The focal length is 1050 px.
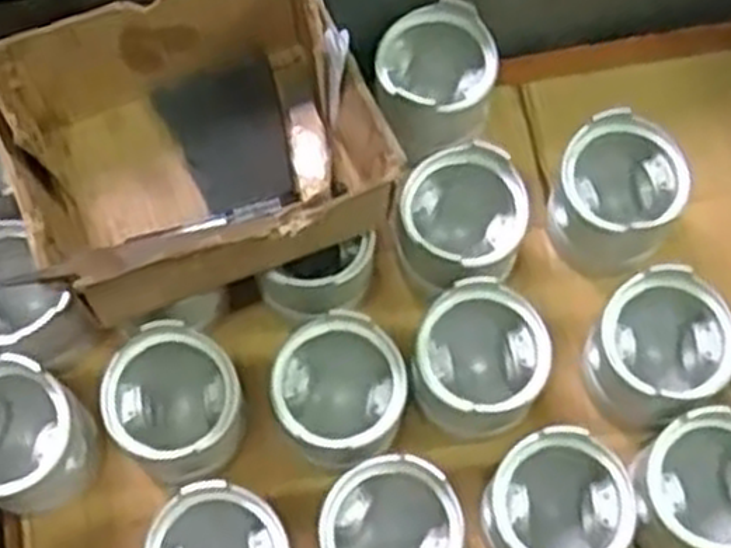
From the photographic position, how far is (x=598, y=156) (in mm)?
740

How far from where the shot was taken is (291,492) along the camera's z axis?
703mm

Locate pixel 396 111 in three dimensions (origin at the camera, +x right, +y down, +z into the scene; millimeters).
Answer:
(21, -113, 729)

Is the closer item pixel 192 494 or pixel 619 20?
pixel 192 494

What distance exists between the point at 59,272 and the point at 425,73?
322 millimetres

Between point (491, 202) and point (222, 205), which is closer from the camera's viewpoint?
point (222, 205)

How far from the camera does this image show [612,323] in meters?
0.669

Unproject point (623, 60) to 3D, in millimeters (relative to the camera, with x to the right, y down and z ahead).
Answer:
(202, -167, 826)

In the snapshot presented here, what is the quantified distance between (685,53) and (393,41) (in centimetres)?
24.0

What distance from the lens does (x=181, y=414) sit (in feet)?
2.290

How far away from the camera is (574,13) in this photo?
805 mm

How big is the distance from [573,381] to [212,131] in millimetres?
304

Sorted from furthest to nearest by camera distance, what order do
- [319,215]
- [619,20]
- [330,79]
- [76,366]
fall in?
[619,20], [76,366], [330,79], [319,215]

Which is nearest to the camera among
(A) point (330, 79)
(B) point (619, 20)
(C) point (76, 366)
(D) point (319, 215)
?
(D) point (319, 215)

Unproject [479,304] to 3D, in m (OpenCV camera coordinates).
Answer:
(0.074, 0.020, 0.691)

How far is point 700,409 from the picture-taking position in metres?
0.642

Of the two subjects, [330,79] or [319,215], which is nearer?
[319,215]

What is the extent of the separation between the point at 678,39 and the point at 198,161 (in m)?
0.398

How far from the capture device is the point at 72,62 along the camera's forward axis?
0.650m

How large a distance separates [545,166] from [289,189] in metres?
0.232

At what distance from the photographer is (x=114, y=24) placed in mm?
637

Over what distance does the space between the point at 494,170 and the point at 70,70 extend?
0.926 feet

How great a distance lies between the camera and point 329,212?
1.927 feet
